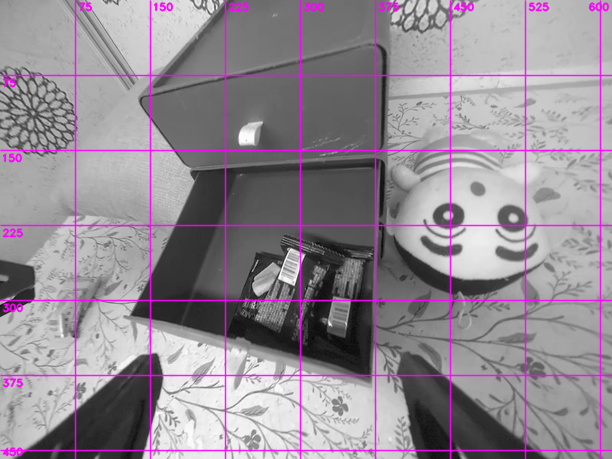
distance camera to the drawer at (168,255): 22.6 centimetres
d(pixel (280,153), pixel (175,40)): 57.9 centimetres
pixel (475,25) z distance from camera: 42.4 centimetres
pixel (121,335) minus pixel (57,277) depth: -9.8 centimetres
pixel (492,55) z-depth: 45.0 centimetres
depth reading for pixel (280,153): 21.3 centimetres
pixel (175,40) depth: 56.8 centimetres
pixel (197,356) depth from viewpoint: 30.1 centimetres
